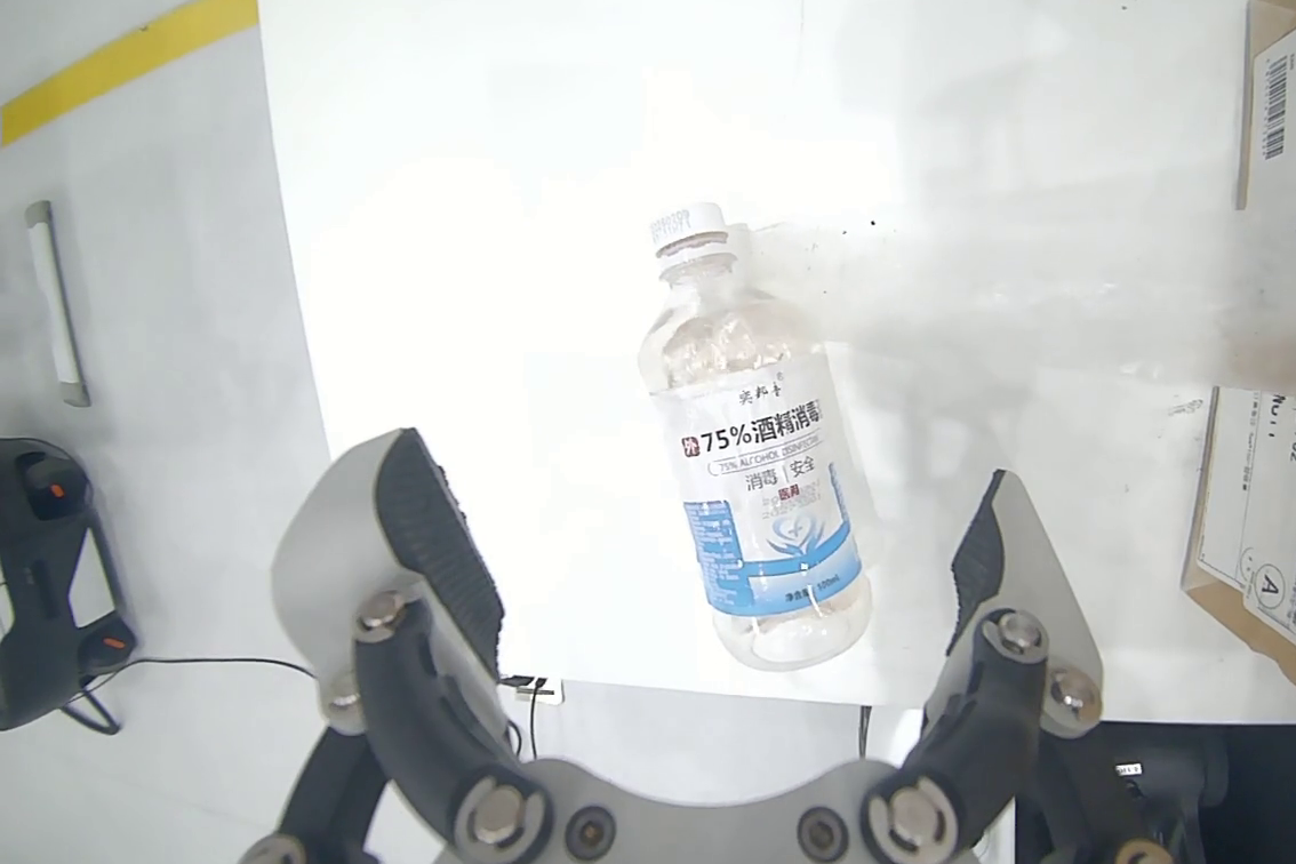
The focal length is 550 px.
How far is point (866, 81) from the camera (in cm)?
21.4
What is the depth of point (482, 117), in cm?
24.9
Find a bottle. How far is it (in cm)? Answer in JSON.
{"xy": [738, 374], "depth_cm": 18.5}
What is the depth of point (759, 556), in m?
0.197
